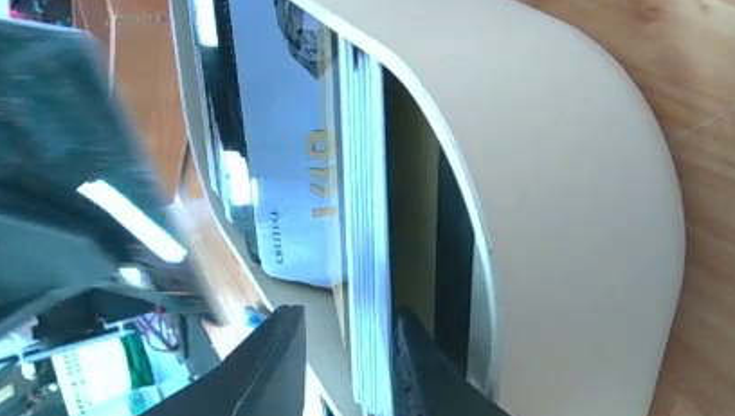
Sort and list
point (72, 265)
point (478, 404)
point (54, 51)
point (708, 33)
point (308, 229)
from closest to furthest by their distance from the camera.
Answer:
point (478, 404), point (708, 33), point (54, 51), point (72, 265), point (308, 229)

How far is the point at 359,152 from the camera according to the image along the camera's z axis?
5.74 inches

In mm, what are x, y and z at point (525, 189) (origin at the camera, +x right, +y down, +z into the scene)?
(22, -2, 109)

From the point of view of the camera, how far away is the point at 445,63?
119 mm

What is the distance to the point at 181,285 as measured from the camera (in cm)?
19.2

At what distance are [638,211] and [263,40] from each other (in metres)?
0.11

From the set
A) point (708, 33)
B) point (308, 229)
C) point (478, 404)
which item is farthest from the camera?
point (308, 229)

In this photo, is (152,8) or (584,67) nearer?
(584,67)

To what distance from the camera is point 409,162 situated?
0.14m

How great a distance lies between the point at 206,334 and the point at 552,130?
56.7cm

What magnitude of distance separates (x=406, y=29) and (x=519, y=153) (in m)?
0.03

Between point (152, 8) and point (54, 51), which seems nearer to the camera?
point (54, 51)

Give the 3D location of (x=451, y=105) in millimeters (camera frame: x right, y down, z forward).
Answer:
(12, -15, 112)

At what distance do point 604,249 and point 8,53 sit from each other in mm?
119

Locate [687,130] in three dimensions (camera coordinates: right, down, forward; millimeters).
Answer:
(52, -13, 126)

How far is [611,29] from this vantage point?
0.14 meters

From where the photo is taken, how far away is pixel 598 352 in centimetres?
11.9

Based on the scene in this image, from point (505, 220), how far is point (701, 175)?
0.132 feet

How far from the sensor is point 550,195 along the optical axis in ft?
0.36

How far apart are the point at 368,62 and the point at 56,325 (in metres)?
0.67

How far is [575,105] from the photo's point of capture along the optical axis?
0.12 meters

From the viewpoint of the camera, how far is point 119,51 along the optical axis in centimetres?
37.6

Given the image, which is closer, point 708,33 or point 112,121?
point 708,33
